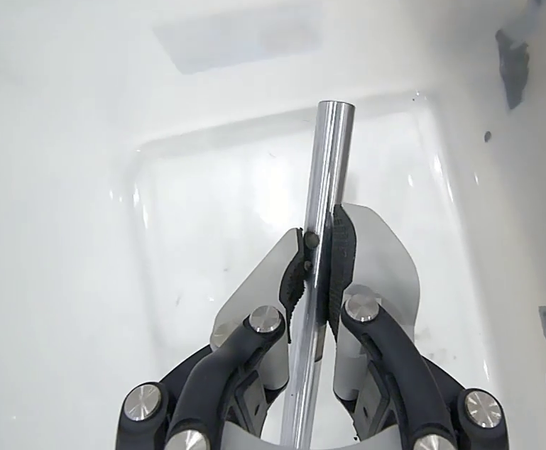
Q1. How far away from the viewer does the long shiny steel rod at column 331, row 172 sit? No need to be exact.
A1. Somewhere near 126 mm.

Q2. how far apart pixel column 395, row 370 and the long shiny steel rod at column 331, row 172
No need to be exact.
A2. Estimated: 74 mm.

Q3. Pixel column 120, row 116 vs pixel column 166, row 54: is the first one nearer the camera?
A3. no

Q4. Say the depth of pixel column 408, row 174. No need to be exact.
A4. Around 177 mm.

Q5. Depth of pixel column 143, row 1 minus depth of pixel column 395, row 370? No need to be exact.
A5. by 50 mm

